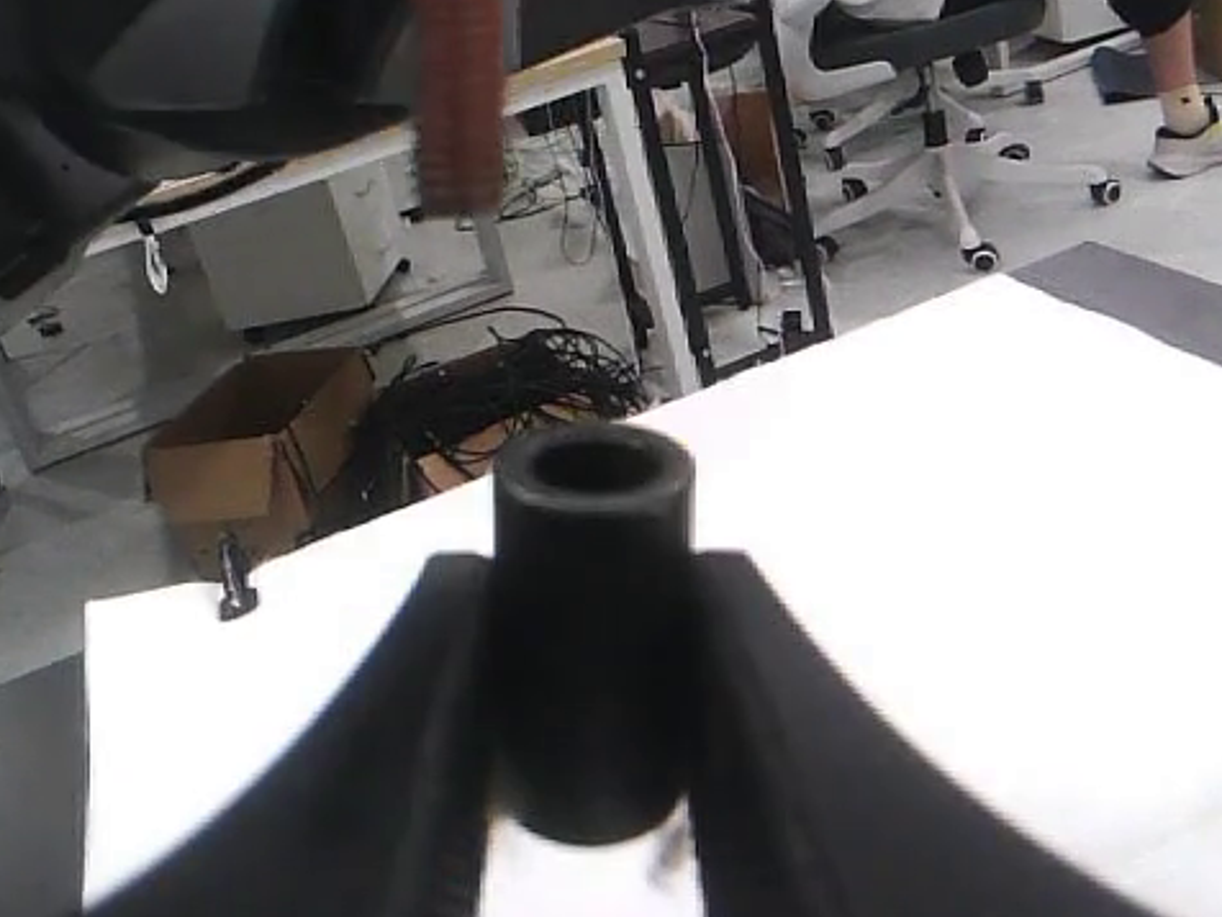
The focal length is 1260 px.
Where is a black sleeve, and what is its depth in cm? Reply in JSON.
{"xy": [591, 617], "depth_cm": 10.4}
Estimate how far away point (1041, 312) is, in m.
0.773
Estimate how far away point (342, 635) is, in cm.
64.3
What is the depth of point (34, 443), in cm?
264.6
